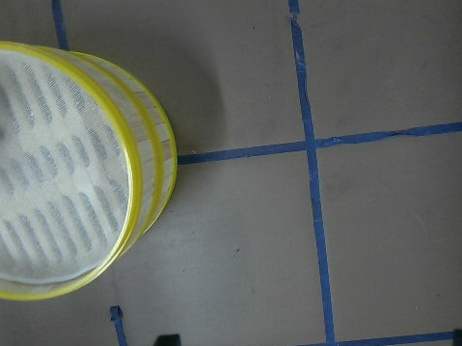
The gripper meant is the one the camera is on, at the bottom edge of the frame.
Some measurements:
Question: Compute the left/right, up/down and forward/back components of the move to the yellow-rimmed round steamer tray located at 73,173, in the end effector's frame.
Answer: 0.200 meters left, 0.037 meters up, 0.250 meters forward

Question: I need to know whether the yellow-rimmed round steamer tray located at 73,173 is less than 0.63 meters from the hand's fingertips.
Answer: yes

